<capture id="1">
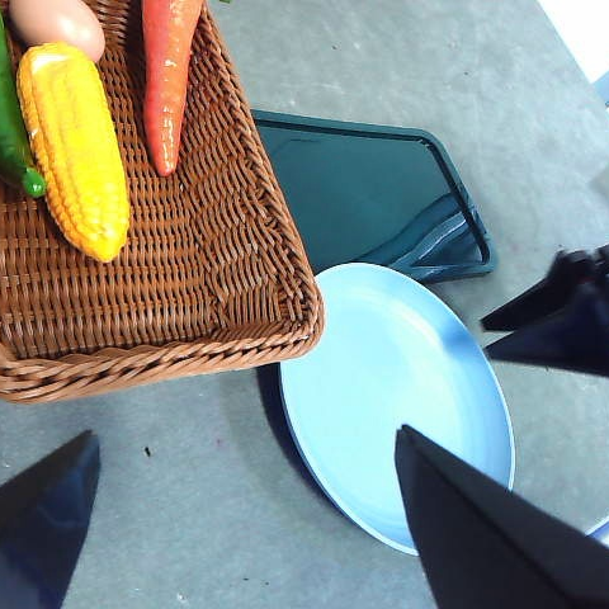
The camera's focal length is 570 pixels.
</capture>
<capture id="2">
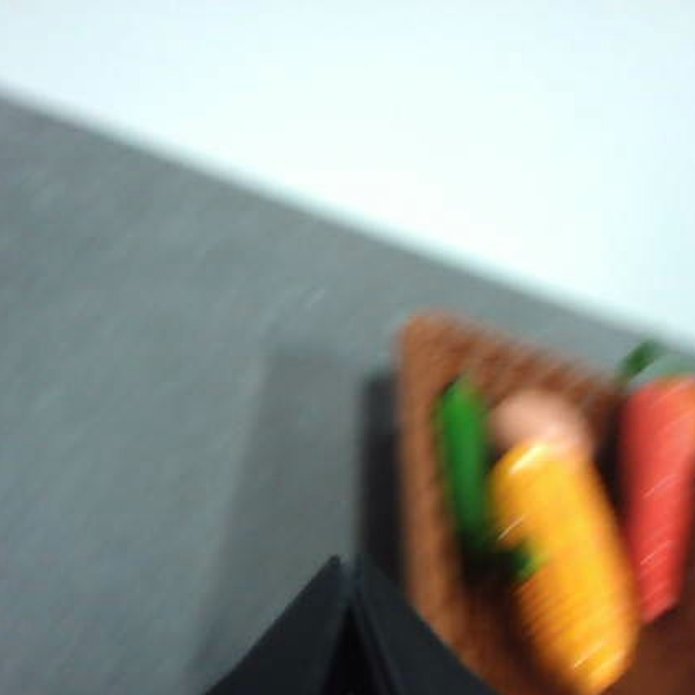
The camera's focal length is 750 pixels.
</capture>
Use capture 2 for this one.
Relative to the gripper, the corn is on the right.
